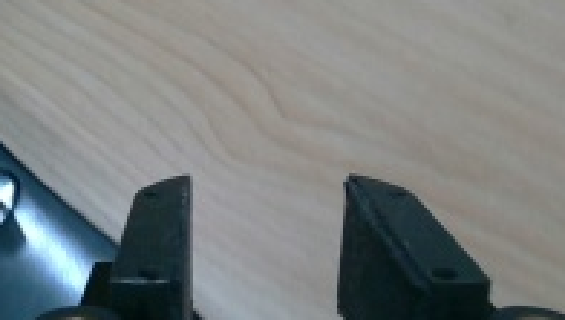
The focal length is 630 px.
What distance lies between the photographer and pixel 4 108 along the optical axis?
0.22 m

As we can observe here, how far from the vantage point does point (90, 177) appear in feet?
0.66

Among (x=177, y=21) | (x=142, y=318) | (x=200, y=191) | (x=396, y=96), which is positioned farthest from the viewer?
(x=177, y=21)

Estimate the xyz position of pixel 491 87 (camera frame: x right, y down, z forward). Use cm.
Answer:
(7.3, -2.5, 23.3)

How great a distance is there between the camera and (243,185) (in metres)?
0.20

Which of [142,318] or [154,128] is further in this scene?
[154,128]

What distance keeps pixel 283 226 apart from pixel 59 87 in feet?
0.33

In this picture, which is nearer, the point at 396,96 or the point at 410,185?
the point at 410,185

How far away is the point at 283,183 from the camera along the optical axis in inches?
7.98

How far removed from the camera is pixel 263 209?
19.6cm

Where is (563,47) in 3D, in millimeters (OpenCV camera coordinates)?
(103, -41, 246)

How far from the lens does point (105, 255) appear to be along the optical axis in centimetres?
16.8

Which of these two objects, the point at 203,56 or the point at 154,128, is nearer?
the point at 154,128

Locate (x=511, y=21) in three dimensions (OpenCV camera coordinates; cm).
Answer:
(8.7, -5.3, 25.5)

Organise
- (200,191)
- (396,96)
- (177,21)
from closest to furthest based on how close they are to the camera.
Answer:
(200,191), (396,96), (177,21)

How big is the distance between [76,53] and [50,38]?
1.5 cm

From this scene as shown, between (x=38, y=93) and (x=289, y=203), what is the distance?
103 millimetres

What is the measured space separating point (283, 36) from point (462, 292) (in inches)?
7.33

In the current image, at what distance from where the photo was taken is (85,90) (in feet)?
0.74

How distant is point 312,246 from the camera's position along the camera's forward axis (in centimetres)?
18.8

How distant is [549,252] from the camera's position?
190 millimetres

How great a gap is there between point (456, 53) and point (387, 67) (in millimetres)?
27
